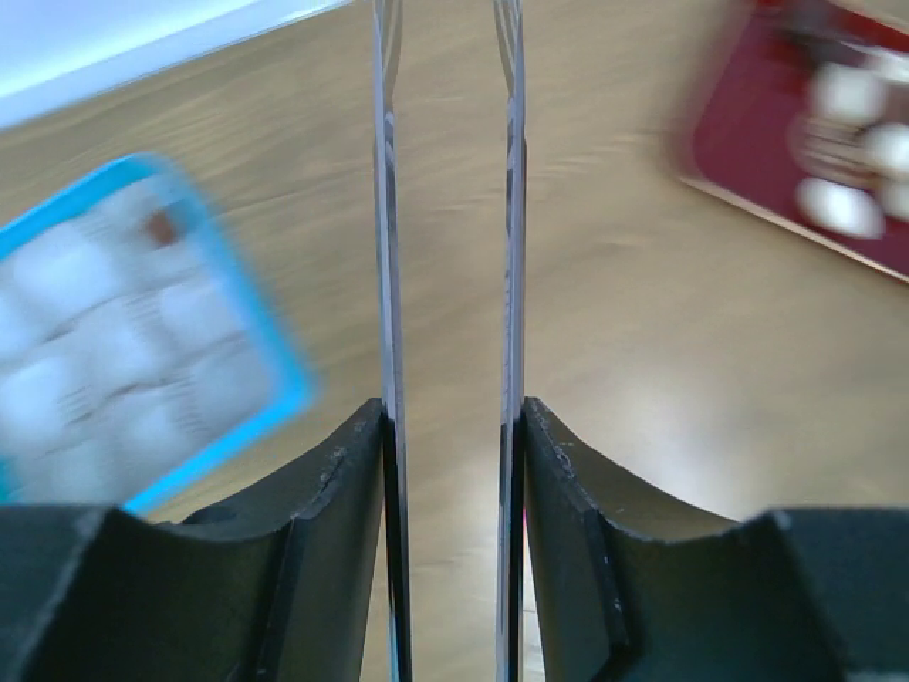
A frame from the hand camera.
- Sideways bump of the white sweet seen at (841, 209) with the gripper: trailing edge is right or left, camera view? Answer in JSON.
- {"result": "left"}
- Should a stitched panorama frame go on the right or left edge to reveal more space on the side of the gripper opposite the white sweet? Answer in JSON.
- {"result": "left"}
